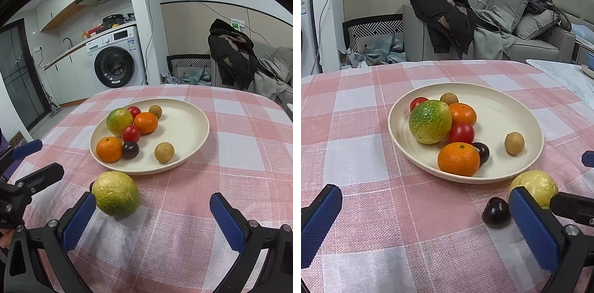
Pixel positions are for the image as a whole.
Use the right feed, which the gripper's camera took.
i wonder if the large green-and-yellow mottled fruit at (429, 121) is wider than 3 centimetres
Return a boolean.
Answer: true
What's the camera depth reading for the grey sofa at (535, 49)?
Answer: about 120.0 centimetres
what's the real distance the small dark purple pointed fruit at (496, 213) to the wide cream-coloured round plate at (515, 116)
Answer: about 17.3 centimetres
